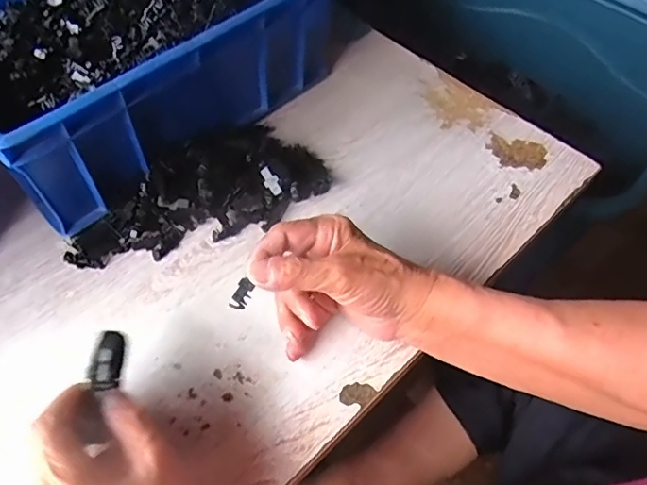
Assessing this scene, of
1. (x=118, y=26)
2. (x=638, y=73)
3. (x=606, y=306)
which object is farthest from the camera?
(x=638, y=73)

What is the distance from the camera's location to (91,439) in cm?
34.7

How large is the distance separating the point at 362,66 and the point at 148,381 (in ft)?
1.402

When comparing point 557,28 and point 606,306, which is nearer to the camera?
point 606,306

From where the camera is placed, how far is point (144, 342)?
418mm

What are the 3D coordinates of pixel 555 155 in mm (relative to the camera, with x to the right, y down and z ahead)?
(236, -89, 535)

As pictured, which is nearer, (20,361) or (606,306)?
(606,306)

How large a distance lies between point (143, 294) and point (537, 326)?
1.015 ft

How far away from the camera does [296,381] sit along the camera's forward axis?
406 mm

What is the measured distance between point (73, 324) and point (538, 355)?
1.161ft

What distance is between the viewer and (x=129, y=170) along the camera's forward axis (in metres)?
0.469

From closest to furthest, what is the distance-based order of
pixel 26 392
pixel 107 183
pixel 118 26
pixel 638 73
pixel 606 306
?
pixel 606 306 → pixel 26 392 → pixel 107 183 → pixel 118 26 → pixel 638 73

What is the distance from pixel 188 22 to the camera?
19.22 inches

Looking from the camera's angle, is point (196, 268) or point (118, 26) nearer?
point (196, 268)

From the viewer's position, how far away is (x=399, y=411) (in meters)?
0.565

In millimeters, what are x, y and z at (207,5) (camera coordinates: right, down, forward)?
(-107, -219, 485)

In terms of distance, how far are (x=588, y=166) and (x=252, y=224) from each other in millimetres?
337

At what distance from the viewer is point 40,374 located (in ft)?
1.313

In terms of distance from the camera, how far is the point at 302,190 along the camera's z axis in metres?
0.510

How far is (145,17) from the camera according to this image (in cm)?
50.6

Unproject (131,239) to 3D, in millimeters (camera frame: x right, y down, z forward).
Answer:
(-168, -3, 461)

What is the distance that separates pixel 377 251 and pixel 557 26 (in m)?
0.686

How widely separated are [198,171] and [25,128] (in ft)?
0.495
